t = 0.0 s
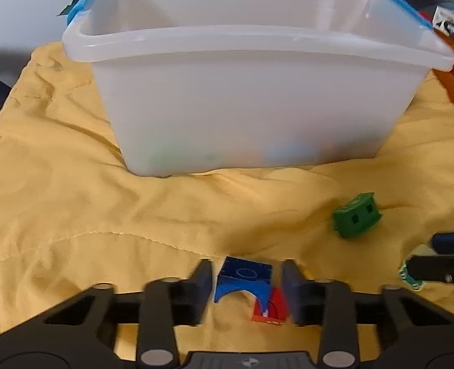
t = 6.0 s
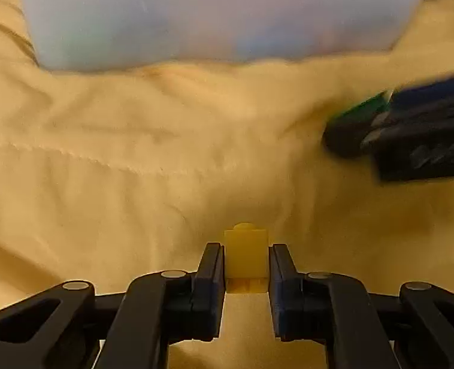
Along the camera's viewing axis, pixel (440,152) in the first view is 28.2cm out.
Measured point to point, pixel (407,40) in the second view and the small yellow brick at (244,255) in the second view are 24.0cm apart.
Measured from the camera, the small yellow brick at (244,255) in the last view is 13.7cm away.
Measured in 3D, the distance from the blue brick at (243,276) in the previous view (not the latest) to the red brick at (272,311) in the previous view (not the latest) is 2.7cm.
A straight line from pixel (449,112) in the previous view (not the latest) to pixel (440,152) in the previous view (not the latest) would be 10.6cm long.
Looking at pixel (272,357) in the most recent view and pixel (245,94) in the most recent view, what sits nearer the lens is pixel (272,357) in the most recent view.
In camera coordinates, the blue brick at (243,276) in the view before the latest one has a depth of 17.6cm.
